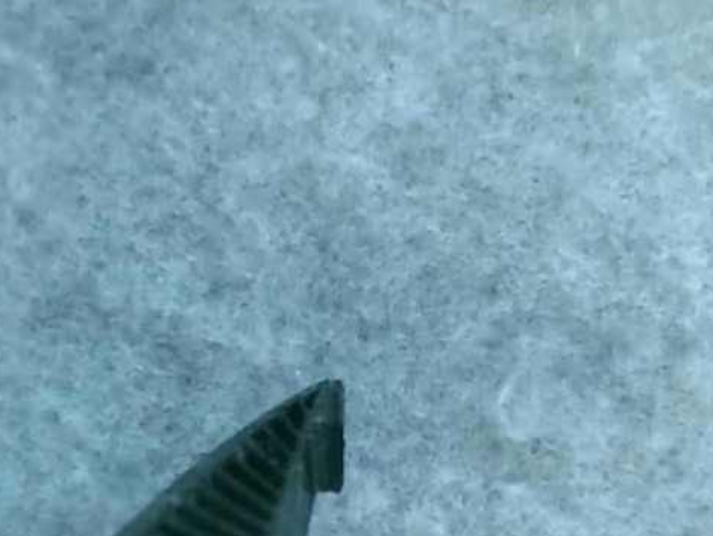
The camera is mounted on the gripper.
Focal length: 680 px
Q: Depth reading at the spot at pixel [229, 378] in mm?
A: 139
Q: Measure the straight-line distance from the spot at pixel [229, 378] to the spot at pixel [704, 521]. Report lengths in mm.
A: 100
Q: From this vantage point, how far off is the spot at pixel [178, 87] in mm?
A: 150
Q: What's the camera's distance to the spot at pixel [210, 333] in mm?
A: 140
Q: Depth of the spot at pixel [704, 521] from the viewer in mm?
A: 134
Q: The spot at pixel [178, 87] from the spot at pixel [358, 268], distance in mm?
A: 55
